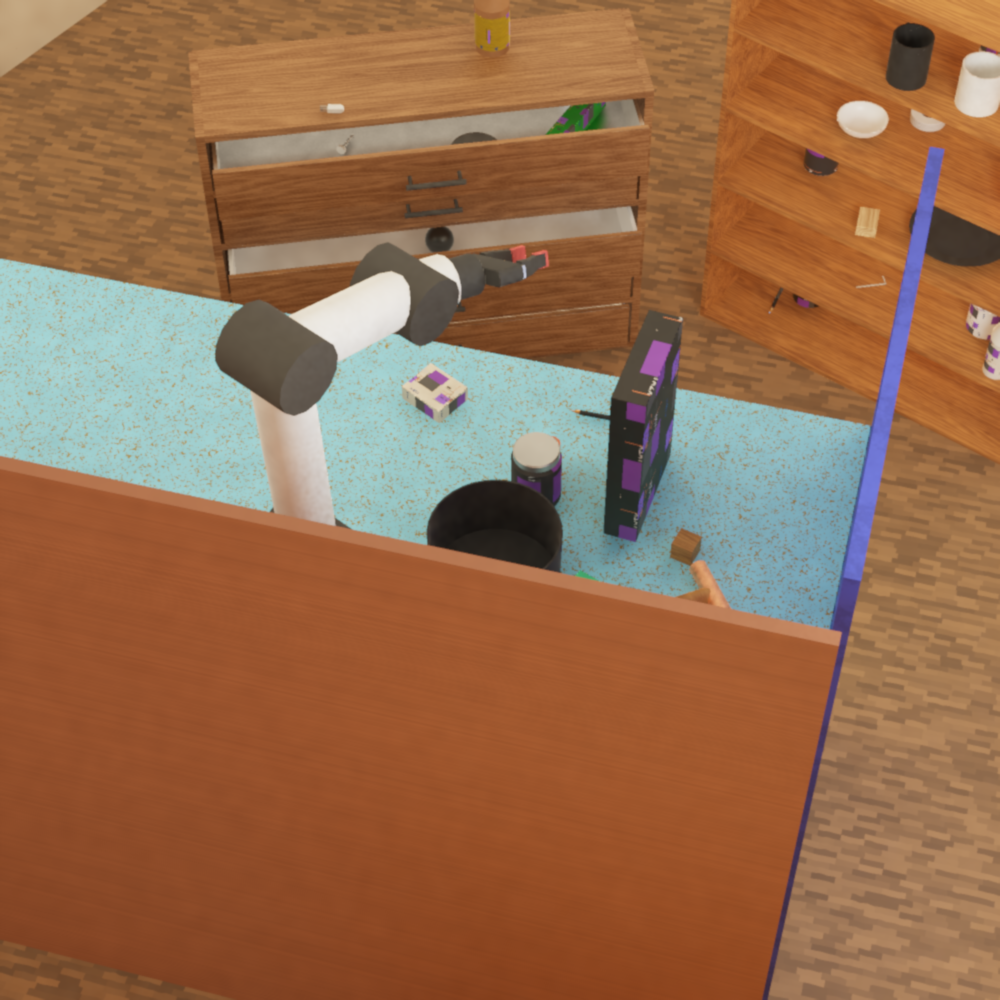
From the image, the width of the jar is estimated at 0.08 m.
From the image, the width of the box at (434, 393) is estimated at 0.09 m.
